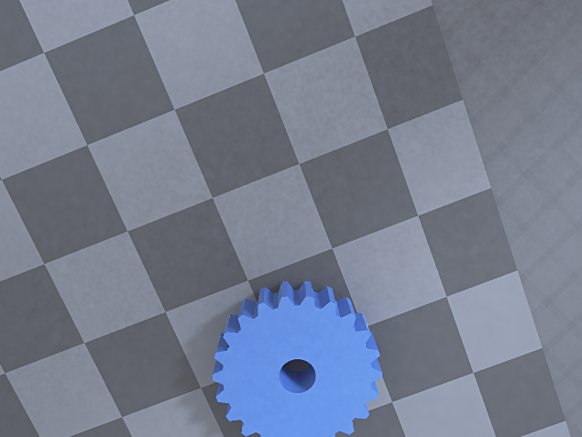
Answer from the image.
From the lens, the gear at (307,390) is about 16.5 cm away.
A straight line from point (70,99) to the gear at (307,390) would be 10.7 cm long.
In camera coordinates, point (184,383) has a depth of 17.9 cm.
